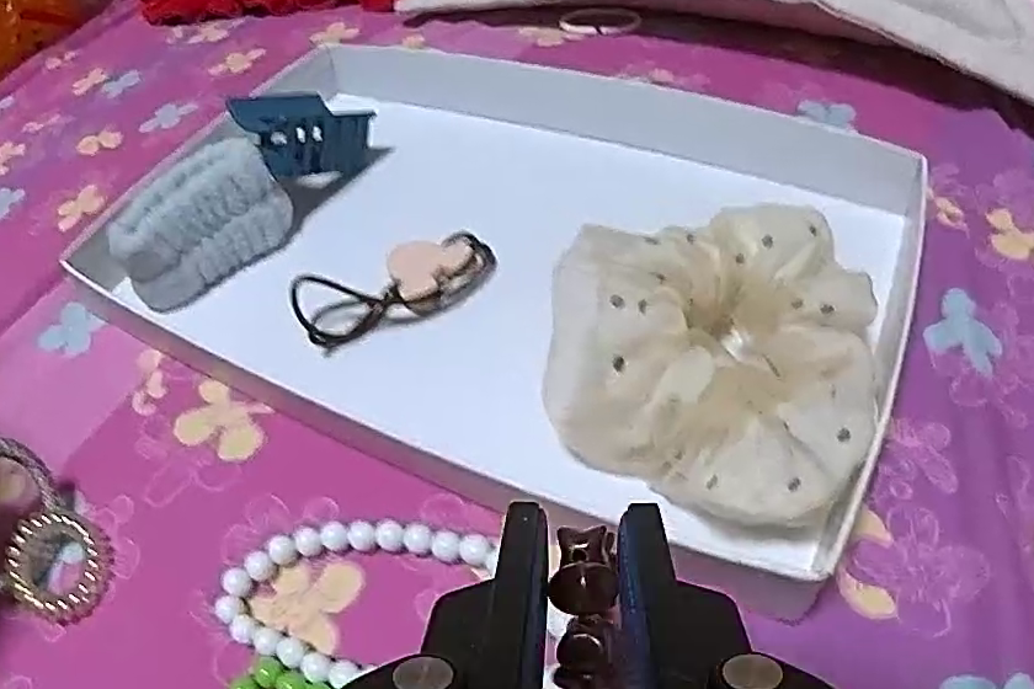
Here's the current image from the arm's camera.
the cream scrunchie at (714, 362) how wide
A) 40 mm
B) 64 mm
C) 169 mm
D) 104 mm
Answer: D)
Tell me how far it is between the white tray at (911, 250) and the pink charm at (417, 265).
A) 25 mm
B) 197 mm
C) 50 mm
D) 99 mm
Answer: B)
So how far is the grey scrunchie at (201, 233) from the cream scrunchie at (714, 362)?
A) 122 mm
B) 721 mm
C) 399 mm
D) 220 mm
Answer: D)
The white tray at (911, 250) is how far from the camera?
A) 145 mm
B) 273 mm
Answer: B)
